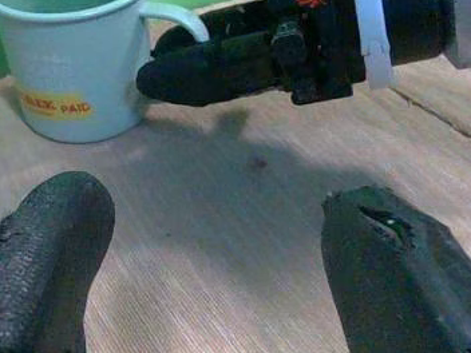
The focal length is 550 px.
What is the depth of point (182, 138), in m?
0.307
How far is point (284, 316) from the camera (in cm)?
22.1
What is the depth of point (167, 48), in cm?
28.8
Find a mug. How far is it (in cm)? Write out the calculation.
Position in the image: (72, 44)
Edges: (9, 66), (182, 8)
Span in pixels = √((182 - 9)² + (66 - 8)²) = 182 px
Real span ≈ 9.7 cm
Distance from the camera = focal length × real span / span in pixels = 550 × 9.7 / 182 = 29.3 cm
